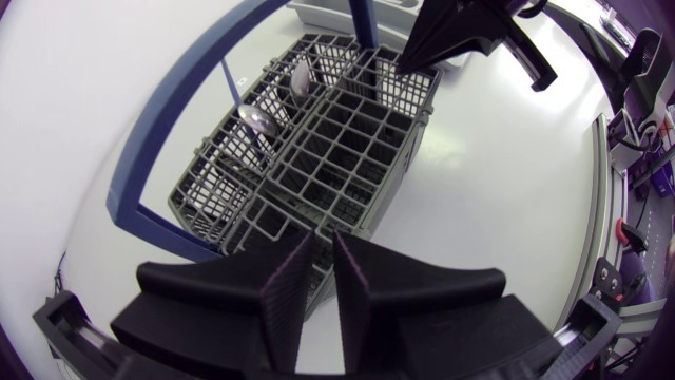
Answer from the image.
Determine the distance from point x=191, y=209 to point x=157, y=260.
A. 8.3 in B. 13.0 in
A.
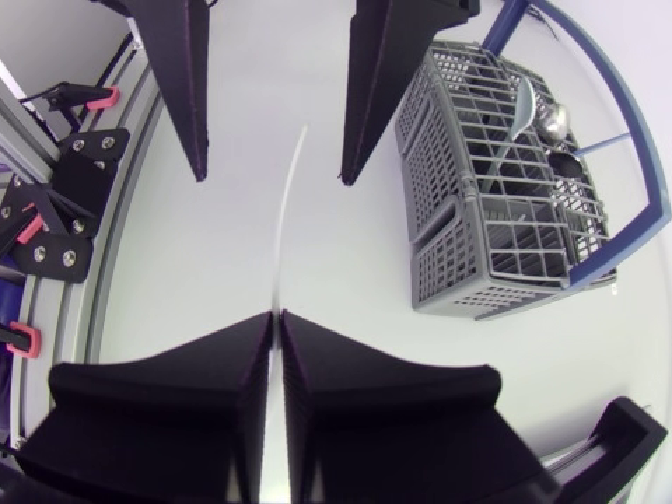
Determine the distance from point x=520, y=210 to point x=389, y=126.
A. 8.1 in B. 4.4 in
A.
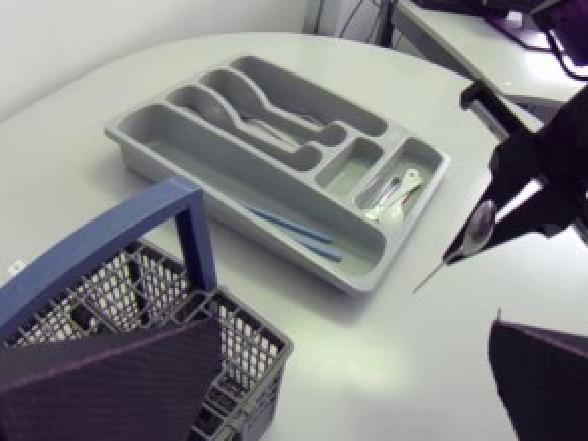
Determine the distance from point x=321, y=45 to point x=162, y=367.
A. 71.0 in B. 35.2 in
B.
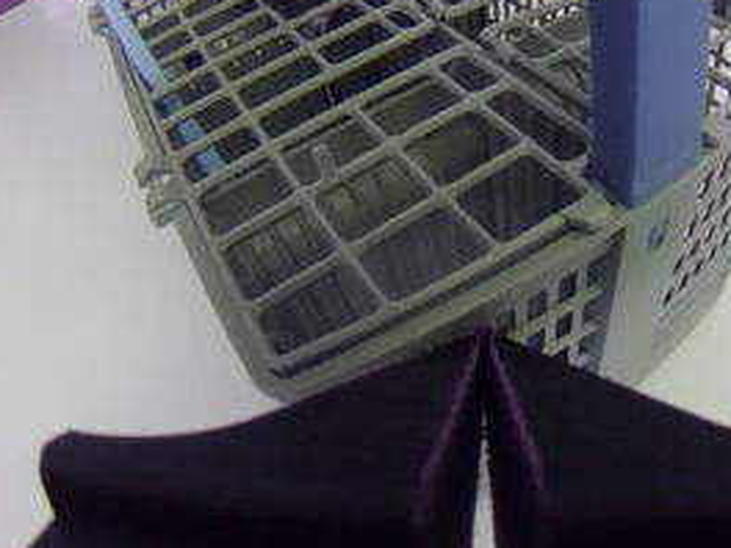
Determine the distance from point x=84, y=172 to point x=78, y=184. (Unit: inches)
0.3 in.
